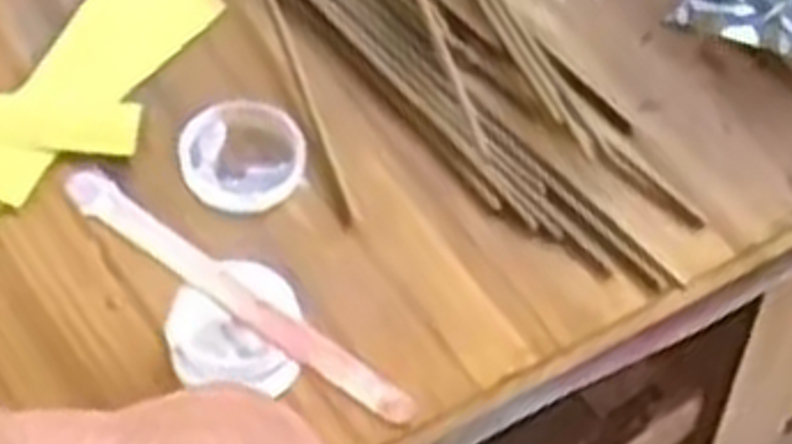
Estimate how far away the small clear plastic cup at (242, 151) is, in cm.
52.9
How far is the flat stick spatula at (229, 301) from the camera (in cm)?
47.7
